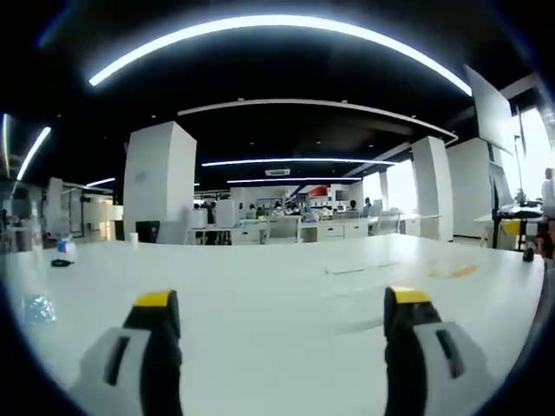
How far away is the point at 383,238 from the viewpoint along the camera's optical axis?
3.402ft

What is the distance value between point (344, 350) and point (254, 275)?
41.8 cm

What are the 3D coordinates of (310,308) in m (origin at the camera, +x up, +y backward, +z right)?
(-0.212, -0.335, 0.063)

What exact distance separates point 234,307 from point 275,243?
210.7cm

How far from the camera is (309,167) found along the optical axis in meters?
5.297

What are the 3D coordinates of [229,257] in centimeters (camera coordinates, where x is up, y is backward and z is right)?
(-23.8, -81.4, -24.1)

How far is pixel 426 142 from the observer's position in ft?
10.720

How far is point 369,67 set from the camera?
181.6 centimetres

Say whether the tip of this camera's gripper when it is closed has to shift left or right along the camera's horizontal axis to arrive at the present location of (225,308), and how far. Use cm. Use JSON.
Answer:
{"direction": "left", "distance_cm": 11.5}

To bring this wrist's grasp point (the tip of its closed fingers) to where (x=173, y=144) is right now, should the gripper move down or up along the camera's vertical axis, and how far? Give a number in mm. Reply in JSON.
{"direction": "up", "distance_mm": 1126}

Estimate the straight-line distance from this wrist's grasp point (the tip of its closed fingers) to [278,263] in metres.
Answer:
0.599

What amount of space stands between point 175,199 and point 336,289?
2.995m

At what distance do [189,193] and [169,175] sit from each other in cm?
77.9

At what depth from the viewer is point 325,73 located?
209.2 cm

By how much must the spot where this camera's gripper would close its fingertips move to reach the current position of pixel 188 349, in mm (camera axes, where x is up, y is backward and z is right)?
(-165, -61, -136)

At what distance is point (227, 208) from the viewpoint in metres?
2.557

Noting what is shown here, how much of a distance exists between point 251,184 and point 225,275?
15.843 ft

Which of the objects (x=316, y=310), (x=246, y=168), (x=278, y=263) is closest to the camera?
(x=316, y=310)

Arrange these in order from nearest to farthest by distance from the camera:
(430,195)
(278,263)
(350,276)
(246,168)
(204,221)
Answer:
(350,276), (278,263), (204,221), (430,195), (246,168)

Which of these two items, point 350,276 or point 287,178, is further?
point 287,178

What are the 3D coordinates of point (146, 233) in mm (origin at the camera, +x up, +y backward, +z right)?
(-388, -2144, -1984)

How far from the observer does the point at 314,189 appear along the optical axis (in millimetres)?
5311

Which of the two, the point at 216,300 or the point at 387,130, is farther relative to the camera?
the point at 387,130

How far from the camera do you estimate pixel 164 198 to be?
243.3 cm

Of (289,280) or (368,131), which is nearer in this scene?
(289,280)

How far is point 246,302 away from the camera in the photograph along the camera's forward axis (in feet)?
1.222

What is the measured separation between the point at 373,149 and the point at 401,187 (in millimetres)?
1782
